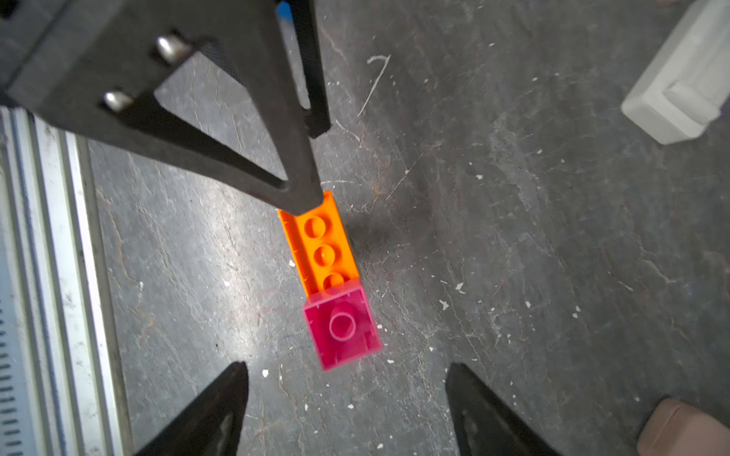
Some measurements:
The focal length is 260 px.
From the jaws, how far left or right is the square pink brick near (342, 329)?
Left 0.6 cm.
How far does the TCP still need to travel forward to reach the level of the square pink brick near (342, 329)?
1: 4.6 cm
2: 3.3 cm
2
